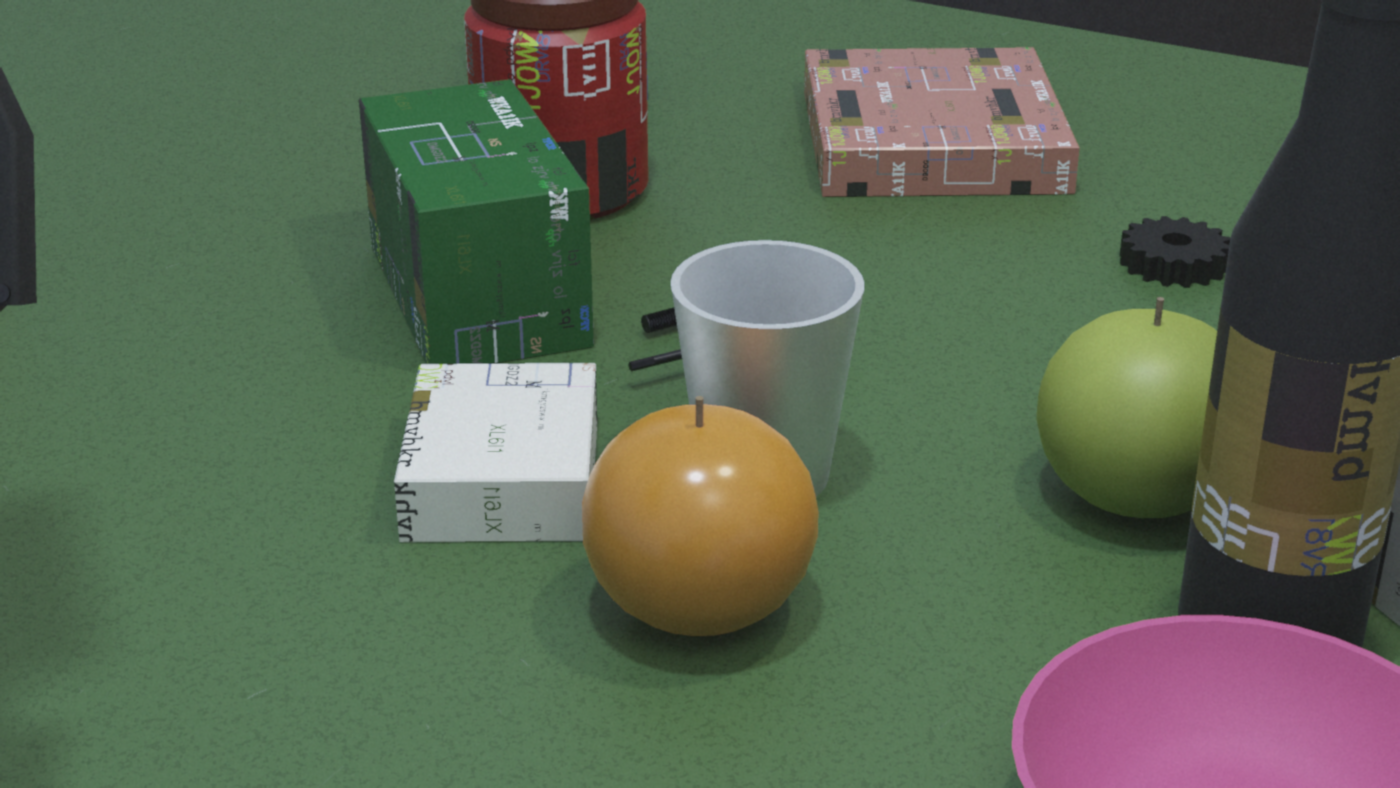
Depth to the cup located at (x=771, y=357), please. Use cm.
69.9 cm
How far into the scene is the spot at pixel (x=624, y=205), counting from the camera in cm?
95.7 cm
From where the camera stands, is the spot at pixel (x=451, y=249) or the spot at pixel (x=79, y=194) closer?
the spot at pixel (x=451, y=249)
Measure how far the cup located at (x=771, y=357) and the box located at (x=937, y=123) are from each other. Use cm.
32.2 cm
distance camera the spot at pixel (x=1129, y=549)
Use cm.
71.9 cm
